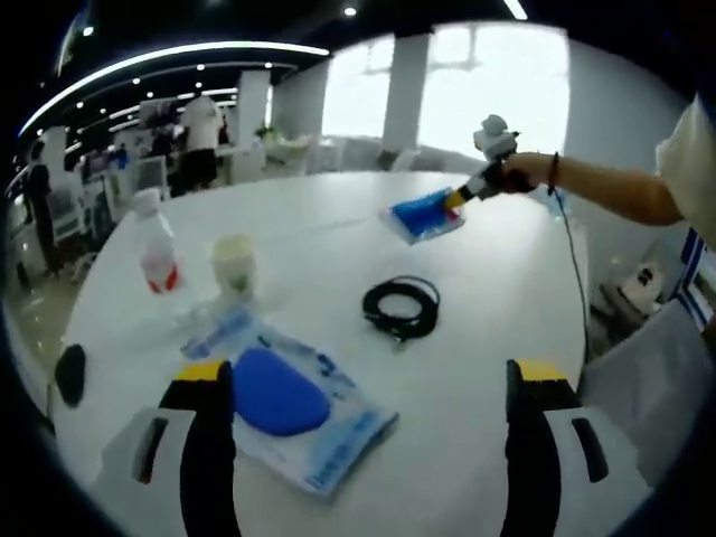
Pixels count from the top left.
Q: Of the worktop at [492, 291] and the flat blue packet at [293, 408], which one is farther from the camera?
A: the worktop
Q: Taking depth into account, what's the distance between the flat blue packet at [293, 408] and the point at [537, 112]?
A: around 2627 mm
Q: Estimate how far from the lens the paper cup at [234, 264] is.
A: around 243 mm
Q: So which is further, the point at [286, 148] or the point at [272, 114]?
A: the point at [272, 114]
